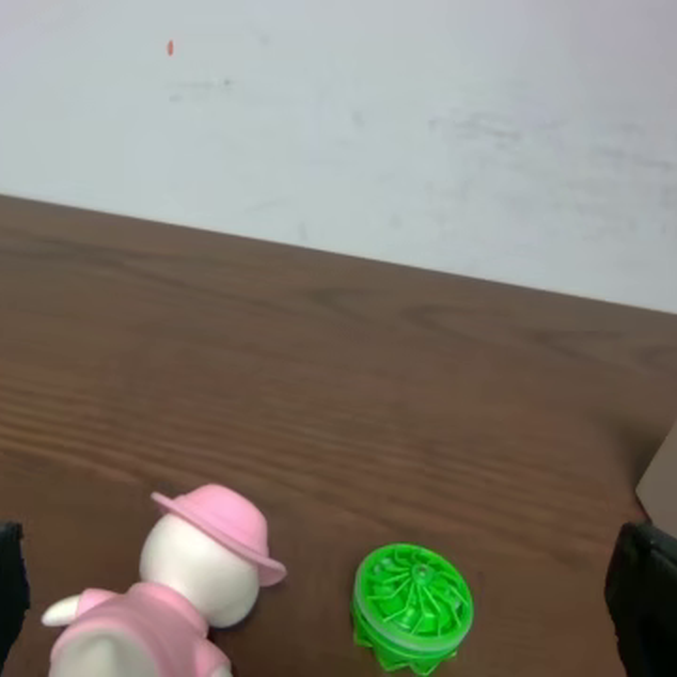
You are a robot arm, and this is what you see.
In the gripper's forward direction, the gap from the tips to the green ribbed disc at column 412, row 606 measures 10.8 centimeters.
